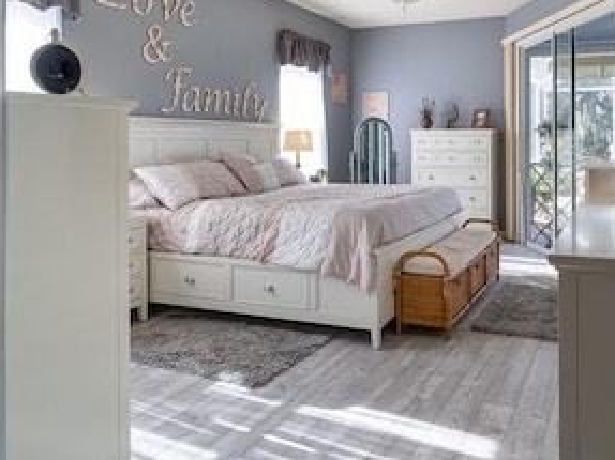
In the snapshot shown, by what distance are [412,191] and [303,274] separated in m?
1.35

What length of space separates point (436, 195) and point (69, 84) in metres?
2.89

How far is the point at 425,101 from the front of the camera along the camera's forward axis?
21.4 ft

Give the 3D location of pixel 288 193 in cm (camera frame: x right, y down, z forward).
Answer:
(-10, -33, 438)

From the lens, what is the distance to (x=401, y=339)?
330 cm

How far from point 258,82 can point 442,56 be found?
95.5 inches

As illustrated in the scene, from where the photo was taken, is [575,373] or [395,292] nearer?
[575,373]

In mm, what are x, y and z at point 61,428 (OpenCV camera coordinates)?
(-688, 566, 1940)

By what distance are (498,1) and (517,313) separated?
360cm

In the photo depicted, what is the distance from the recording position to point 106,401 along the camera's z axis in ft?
6.81

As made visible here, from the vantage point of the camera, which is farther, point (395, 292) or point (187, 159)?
point (187, 159)

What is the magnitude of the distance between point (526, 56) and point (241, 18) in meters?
3.15

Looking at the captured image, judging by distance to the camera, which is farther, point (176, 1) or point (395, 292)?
point (176, 1)

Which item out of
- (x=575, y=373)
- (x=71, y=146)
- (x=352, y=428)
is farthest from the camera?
(x=352, y=428)

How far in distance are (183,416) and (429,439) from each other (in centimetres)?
111

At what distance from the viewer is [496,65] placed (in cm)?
592

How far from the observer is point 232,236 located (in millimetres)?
3681

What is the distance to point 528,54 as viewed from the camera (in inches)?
211

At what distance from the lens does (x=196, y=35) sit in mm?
4869

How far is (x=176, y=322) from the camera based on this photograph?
3949mm

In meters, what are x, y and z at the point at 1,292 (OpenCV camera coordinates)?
(-0.65, 0.11, 1.42)

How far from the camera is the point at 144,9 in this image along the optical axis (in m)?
4.39

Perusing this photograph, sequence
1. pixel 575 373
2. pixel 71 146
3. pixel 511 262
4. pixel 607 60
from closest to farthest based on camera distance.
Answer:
pixel 575 373
pixel 71 146
pixel 607 60
pixel 511 262
